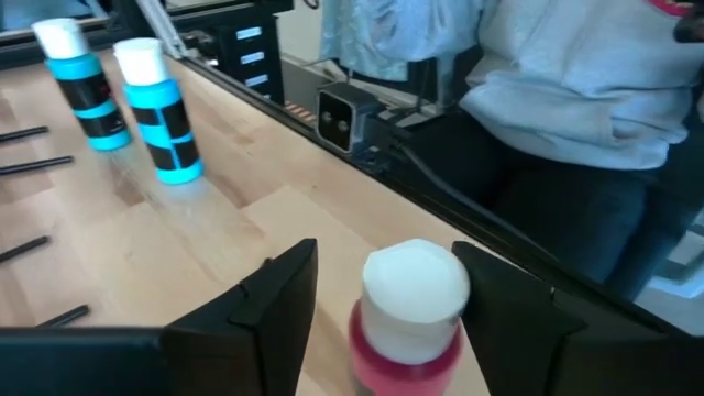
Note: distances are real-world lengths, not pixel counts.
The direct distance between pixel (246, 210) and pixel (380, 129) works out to 4.5 in.
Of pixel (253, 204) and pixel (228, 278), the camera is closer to pixel (228, 278).
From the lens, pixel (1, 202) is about 10.0 in away.
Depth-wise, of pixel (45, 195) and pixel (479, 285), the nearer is pixel (479, 285).
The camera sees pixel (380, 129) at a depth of 10.5 in.
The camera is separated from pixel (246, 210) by 9.9 in.
